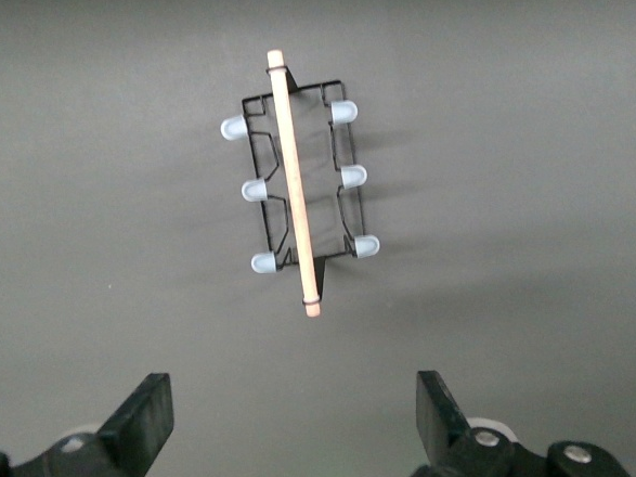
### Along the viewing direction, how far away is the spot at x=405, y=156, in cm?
around 56.6 centimetres

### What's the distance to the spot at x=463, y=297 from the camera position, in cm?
around 59.9 centimetres

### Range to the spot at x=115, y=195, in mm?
around 585 millimetres

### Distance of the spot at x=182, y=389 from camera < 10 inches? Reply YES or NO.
NO

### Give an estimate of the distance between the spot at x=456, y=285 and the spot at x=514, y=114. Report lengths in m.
around 0.244 metres

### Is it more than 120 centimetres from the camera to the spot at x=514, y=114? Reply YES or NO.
NO

